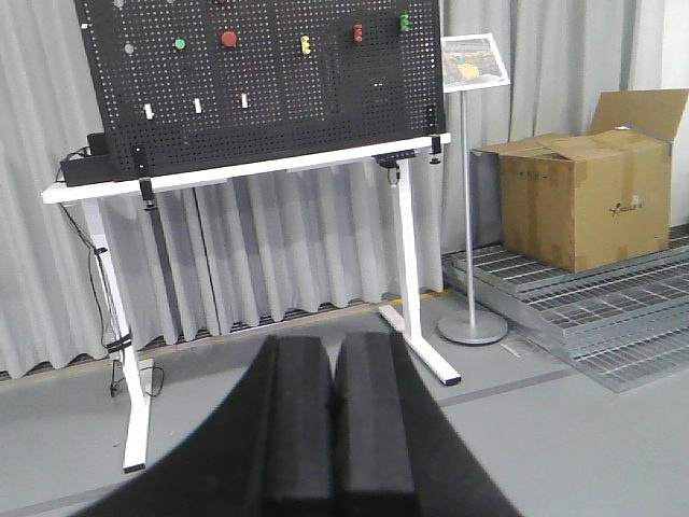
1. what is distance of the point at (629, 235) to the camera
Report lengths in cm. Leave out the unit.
217.2
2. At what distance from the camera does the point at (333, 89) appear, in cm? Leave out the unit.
155.3
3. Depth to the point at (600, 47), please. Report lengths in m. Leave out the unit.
2.530
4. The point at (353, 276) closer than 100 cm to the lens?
no
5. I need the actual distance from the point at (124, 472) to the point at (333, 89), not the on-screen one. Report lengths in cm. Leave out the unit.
127.4
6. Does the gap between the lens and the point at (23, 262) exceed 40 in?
yes
